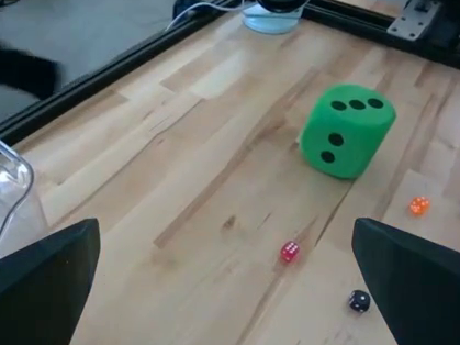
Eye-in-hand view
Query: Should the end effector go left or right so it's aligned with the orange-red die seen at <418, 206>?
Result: Right.
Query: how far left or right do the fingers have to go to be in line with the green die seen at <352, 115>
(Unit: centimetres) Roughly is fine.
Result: 15cm to the right.
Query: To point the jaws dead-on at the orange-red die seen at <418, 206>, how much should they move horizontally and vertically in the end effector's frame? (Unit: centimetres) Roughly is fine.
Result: 23cm to the right, 11cm down.
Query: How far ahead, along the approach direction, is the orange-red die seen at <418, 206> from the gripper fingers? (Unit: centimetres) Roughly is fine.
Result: 25cm.
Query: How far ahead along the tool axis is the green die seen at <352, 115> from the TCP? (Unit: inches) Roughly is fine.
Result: 11in.
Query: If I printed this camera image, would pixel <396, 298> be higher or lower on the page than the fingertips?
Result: Lower.
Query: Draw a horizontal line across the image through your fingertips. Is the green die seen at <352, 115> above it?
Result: Yes.
